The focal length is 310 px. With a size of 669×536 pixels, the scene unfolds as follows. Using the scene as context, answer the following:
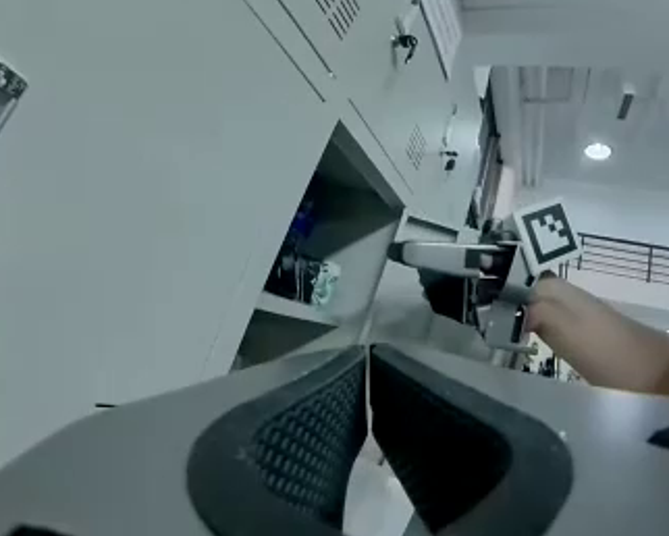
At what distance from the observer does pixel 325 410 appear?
91 millimetres

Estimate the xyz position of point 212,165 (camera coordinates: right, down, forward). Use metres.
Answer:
(-0.095, -0.076, 0.224)

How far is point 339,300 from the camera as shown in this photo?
0.56 metres

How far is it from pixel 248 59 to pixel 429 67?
400 mm

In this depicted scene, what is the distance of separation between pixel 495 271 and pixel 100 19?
0.37 meters

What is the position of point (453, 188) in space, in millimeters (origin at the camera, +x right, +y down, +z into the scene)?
(304, -197, 739)

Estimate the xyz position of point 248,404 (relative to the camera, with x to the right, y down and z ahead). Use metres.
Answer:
(-0.022, 0.035, 0.078)

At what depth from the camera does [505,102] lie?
4251 millimetres

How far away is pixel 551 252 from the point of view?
0.886 feet

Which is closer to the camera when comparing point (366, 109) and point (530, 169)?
point (366, 109)

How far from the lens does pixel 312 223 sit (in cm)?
62.5

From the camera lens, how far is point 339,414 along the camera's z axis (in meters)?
0.10

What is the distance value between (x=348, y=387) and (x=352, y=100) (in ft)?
1.07

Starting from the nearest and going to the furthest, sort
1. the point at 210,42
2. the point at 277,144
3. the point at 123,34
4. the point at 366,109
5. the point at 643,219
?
the point at 123,34, the point at 210,42, the point at 277,144, the point at 366,109, the point at 643,219

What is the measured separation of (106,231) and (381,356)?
0.600 feet

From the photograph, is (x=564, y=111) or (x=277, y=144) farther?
(x=564, y=111)

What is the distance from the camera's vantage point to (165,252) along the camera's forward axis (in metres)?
0.21

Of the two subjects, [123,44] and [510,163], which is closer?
[123,44]

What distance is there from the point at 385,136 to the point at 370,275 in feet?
0.79

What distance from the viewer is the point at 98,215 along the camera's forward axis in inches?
6.71

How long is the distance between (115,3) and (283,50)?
0.485ft

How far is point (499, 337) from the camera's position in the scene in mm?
305

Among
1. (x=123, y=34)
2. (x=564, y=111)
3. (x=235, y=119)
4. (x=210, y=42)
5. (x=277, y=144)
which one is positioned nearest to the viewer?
(x=123, y=34)
